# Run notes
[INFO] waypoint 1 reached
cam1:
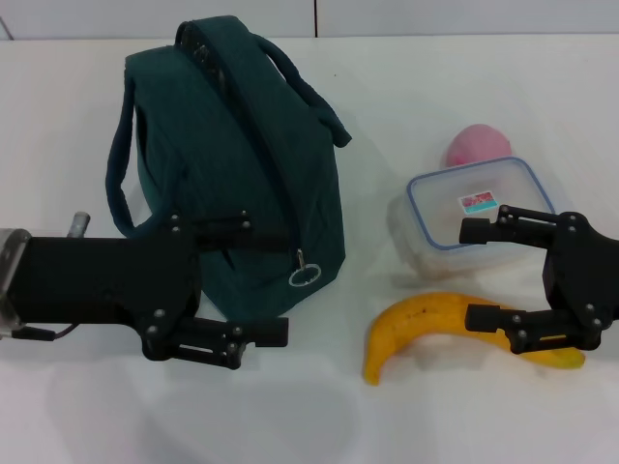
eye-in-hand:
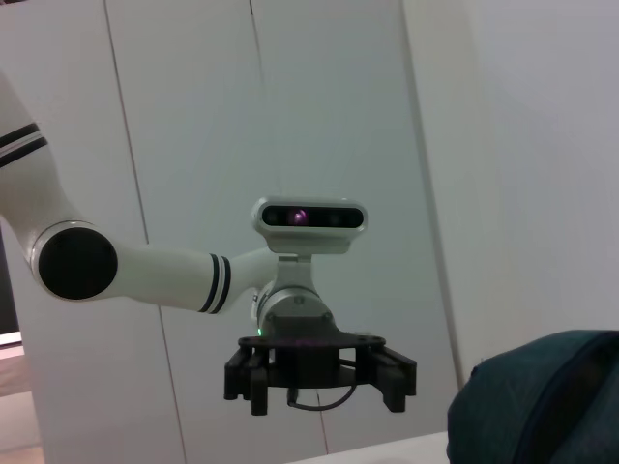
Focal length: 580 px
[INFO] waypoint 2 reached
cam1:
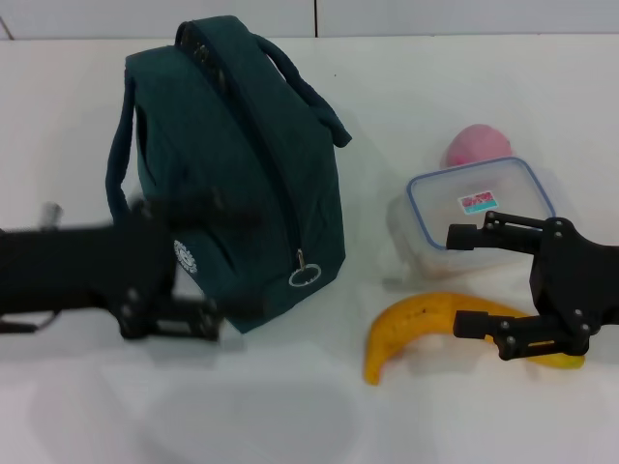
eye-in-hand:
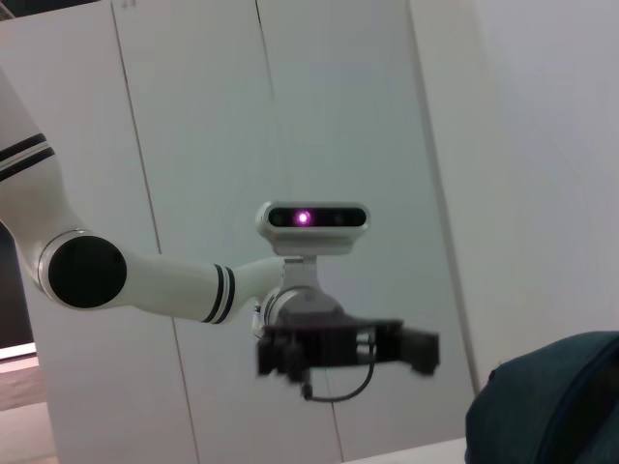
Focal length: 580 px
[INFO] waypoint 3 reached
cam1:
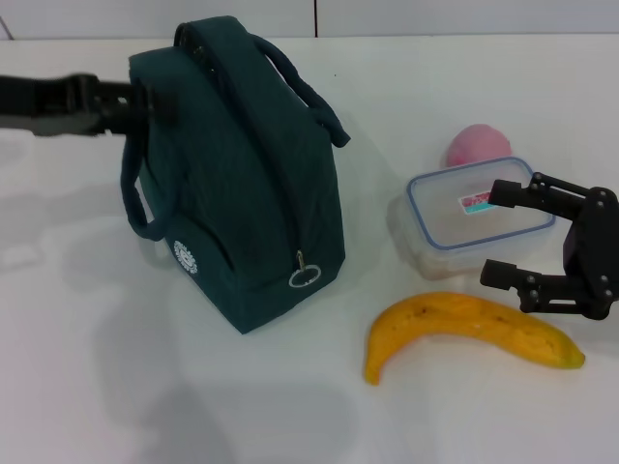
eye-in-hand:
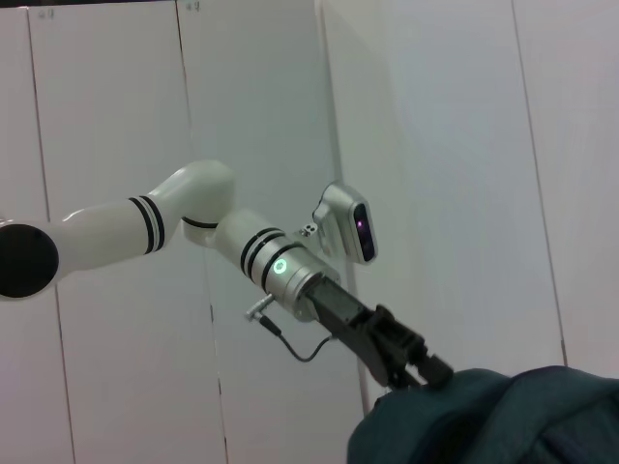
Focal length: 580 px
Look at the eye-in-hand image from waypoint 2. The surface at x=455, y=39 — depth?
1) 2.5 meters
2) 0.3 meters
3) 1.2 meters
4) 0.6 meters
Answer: 3)
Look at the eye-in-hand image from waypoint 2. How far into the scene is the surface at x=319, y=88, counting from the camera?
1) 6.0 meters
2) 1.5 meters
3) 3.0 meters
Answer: 2)
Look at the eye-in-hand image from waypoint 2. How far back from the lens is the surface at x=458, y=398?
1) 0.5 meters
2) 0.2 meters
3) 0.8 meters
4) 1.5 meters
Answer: 4)
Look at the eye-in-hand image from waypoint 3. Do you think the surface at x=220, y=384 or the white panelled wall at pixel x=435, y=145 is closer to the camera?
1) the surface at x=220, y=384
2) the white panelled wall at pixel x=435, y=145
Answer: 2)
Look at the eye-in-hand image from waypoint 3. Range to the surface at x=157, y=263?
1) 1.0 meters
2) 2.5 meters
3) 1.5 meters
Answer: 3)
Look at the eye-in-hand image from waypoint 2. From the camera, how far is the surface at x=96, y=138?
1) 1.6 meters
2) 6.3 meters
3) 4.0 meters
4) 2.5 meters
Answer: 1)
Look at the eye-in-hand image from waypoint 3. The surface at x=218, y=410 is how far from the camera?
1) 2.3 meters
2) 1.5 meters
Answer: 2)
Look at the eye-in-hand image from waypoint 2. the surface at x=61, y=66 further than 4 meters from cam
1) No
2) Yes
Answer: 1)
